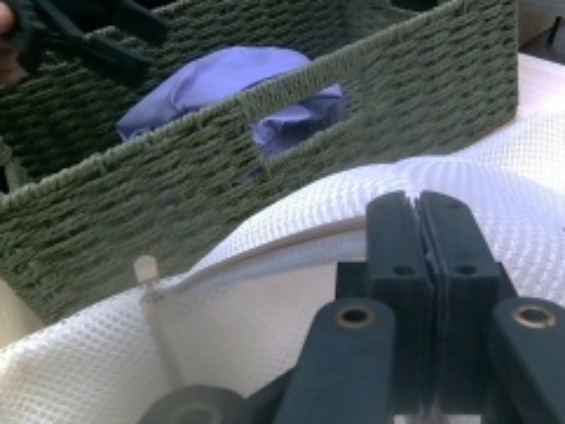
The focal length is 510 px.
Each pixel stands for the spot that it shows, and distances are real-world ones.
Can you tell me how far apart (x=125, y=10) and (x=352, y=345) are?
1.362ft

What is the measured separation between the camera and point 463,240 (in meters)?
0.087

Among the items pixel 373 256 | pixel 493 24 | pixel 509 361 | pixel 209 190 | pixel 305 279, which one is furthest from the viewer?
pixel 493 24

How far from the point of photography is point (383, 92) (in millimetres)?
336

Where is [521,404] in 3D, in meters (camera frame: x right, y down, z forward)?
(0.029, 0.024, 0.059)

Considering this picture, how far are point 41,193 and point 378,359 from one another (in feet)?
0.810

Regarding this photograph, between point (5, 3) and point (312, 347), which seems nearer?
point (312, 347)

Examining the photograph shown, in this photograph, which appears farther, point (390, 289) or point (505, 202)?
point (505, 202)

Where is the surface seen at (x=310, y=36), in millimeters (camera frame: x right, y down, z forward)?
(33, -199, 574)

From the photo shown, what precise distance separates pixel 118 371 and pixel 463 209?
10.4 cm

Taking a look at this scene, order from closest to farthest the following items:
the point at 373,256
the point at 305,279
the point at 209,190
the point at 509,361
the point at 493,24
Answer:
the point at 509,361
the point at 373,256
the point at 305,279
the point at 209,190
the point at 493,24

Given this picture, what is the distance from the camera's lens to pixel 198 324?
15.3 cm

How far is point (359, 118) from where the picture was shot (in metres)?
0.337

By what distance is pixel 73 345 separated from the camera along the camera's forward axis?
0.493 ft

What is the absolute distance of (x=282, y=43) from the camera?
1.845 ft

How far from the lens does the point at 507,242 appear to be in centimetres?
14.0

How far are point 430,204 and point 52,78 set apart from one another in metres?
0.451

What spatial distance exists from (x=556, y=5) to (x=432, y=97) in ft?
4.482

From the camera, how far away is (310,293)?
14.4cm

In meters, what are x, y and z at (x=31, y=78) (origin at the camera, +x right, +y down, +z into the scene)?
(-0.211, -0.115, 0.473)

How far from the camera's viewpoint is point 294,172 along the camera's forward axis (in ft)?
1.088

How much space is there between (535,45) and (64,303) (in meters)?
1.906
